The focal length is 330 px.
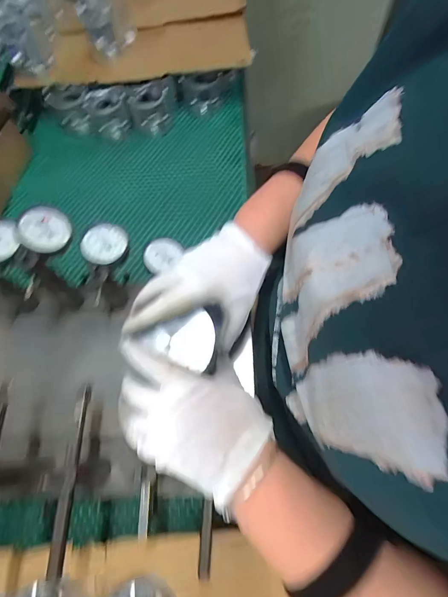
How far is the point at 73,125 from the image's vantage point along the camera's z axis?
89.9 cm

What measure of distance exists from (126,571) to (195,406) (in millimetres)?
220

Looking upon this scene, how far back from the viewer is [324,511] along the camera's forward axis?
23.2cm

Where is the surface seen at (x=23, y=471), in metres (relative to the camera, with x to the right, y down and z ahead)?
(-0.188, 0.162, 0.306)

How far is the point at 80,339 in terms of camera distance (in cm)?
41.8

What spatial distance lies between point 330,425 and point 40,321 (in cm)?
37.7

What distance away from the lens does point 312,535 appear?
0.730 feet

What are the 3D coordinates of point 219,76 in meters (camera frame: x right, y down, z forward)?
(-0.012, -0.563, 0.827)

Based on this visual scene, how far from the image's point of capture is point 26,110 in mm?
846

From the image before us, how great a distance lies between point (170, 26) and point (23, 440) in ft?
3.860

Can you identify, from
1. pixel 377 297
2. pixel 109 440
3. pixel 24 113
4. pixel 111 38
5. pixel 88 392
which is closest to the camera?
pixel 377 297

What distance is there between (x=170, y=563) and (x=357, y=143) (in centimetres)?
42.3

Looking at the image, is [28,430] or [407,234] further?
[28,430]

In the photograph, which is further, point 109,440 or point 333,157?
point 109,440

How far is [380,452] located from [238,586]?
308 mm

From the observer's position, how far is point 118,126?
836 mm

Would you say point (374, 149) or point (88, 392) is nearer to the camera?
point (374, 149)

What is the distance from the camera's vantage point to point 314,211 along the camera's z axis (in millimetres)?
226

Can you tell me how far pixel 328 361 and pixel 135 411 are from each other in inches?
6.90

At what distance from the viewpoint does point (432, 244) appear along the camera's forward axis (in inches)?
6.76

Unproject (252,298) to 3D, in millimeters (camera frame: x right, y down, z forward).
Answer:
(28, 0, 325)

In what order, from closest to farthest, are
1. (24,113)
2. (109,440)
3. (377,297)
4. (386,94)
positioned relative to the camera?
1. (377,297)
2. (386,94)
3. (109,440)
4. (24,113)

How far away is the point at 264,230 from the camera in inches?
13.21
